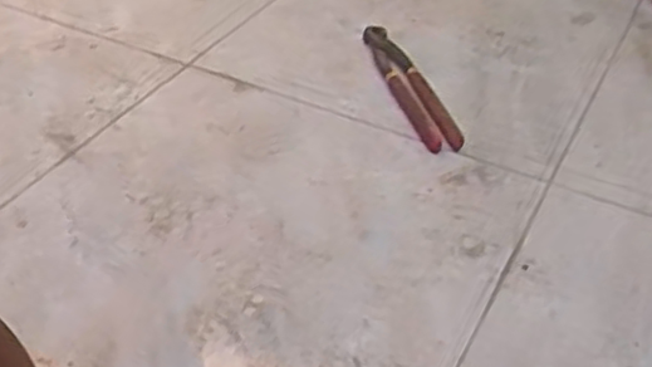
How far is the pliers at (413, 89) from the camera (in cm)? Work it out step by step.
Edge pixels: (370, 25), (454, 151)
Physical size across the line of sight ≈ 15.9 cm
Size in the image = √((454 - 370)² + (151 - 25)²) = 151 px
Focal length ≈ 810 px
Depth = focal length × physical size / size in the image = 810 × 15.9 / 151 = 85.3 cm
